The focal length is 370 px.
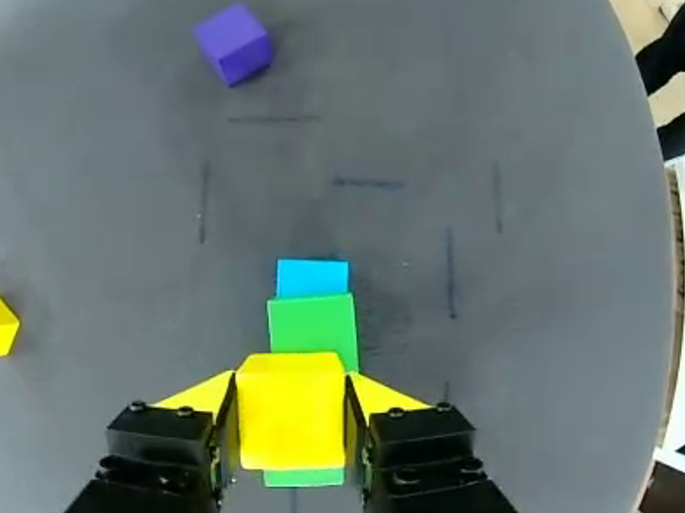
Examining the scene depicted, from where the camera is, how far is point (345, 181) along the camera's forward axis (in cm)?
19.2

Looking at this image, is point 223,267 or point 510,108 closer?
point 223,267

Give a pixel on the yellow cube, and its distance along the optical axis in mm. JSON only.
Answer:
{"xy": [292, 410], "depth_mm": 95}

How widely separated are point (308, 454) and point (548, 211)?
0.627 ft

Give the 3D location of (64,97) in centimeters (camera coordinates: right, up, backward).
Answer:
(-18.5, 10.7, -18.1)

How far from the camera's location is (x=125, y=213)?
0.591 feet

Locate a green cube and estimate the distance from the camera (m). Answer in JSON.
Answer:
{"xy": [311, 324], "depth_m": 0.127}

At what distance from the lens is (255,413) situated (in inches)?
3.68

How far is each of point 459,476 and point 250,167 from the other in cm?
17.1

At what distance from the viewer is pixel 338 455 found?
3.77 inches

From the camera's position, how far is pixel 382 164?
194 millimetres

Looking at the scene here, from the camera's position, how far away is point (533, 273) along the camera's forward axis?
0.198 metres

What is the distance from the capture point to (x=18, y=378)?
165 millimetres

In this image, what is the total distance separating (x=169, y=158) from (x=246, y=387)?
0.146m

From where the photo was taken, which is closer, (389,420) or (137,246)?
(389,420)

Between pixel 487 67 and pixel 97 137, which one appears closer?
pixel 97 137

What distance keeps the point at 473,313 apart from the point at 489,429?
72 mm

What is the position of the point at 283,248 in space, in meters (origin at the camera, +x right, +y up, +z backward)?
(-0.030, 0.004, -0.187)

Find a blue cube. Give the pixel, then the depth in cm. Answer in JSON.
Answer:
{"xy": [311, 278], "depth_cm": 15.7}

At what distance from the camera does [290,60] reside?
19.5cm
